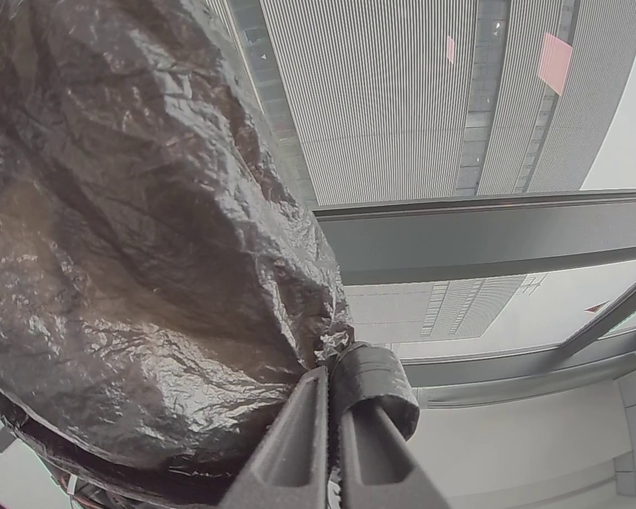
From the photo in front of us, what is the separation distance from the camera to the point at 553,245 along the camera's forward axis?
0.54 m

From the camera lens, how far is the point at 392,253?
592 mm

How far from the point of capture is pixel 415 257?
57.7 cm

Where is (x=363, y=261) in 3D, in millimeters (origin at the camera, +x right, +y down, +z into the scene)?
(93, 15, 594)

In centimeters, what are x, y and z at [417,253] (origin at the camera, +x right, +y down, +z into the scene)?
(20.6, 0.1, 58.1)

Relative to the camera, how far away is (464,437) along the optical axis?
5.903 ft

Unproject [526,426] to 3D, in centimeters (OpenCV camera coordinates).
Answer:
(157.1, 136.3, 173.1)

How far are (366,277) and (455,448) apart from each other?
6.634 feet

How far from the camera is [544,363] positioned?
5.317 feet

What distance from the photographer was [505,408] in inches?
72.66

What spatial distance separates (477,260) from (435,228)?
0.11 m

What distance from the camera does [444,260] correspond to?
0.56 meters

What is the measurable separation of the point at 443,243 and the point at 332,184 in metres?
0.31

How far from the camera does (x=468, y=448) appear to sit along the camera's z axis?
5.758 feet

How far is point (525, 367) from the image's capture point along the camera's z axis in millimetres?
1649
